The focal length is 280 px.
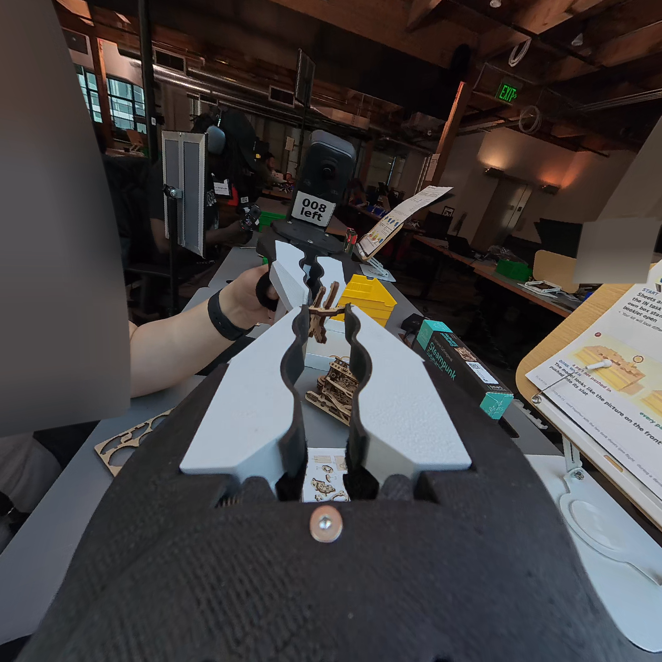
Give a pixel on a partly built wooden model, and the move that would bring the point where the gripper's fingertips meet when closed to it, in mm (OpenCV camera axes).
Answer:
(332, 390), offset (5, 115, 324)

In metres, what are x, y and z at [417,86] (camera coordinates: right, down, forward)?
(1.347, -3.793, 4.313)

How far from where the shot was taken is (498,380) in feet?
1.134

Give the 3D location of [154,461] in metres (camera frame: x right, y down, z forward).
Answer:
(-0.041, 0.030, 0.064)

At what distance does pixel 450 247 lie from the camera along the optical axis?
2.685 metres

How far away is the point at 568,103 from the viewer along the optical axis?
4606mm

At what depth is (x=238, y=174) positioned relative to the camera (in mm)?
1362

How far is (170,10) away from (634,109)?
285.08 inches

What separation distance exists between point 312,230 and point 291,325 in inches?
7.96

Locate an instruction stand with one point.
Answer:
[609,387]

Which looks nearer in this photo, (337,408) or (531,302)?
(337,408)

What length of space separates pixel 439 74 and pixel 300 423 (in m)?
6.031

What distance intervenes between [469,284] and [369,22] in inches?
162.27

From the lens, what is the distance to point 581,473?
435 mm

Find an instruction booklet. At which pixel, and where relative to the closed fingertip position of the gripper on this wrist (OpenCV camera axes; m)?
(322, 477), offset (-0.009, 0.205, 0.211)

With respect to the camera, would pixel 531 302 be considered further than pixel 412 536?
Yes

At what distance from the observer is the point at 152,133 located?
1.438 meters

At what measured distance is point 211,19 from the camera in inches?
145.89

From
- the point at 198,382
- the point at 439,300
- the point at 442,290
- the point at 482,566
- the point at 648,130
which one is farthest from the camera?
the point at 648,130

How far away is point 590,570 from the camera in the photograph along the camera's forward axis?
33.4 cm
